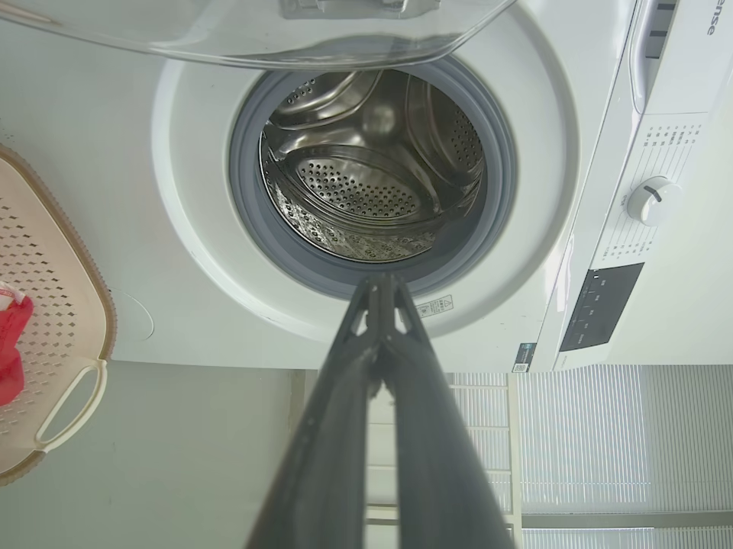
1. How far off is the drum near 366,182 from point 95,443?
I get 28.1 inches.
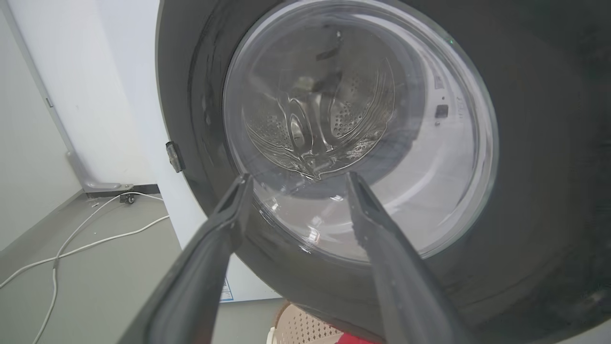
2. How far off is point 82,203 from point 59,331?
I get 26.2 inches.
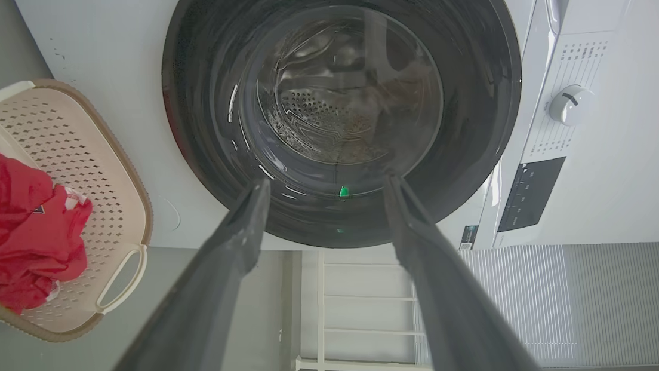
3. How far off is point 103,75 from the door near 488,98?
I get 22.3 inches.
